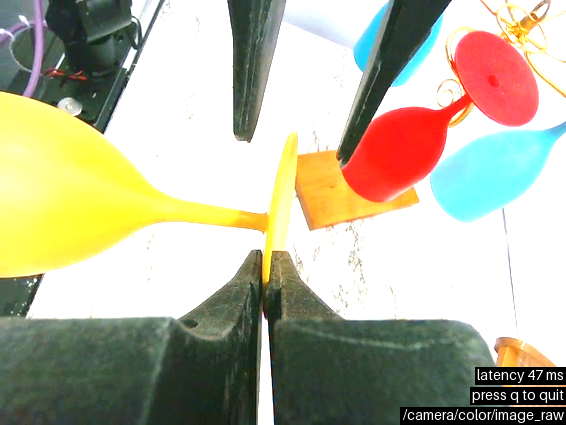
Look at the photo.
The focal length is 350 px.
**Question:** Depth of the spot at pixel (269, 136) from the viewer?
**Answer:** Maybe 56.7 cm.

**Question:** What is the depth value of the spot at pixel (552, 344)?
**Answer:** About 56.7 cm from the camera.

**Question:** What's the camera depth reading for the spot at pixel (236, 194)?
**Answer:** 51.3 cm or so.

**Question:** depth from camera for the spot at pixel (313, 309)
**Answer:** I'd estimate 8.5 cm.

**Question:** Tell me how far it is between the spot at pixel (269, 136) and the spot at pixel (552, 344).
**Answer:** I get 57.7 cm.

